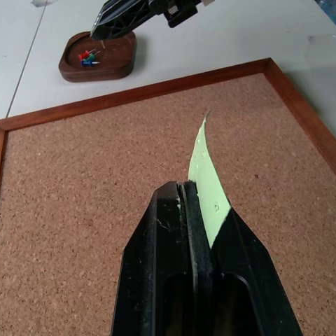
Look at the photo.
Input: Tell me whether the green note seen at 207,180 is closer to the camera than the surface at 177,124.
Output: Yes
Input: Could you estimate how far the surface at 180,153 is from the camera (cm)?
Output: 23.3 cm
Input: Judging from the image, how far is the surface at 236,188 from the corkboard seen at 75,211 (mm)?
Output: 123 mm
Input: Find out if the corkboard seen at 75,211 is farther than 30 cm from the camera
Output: No
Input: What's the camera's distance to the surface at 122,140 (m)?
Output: 0.247 m
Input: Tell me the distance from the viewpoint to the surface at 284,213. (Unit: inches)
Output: 7.6 in
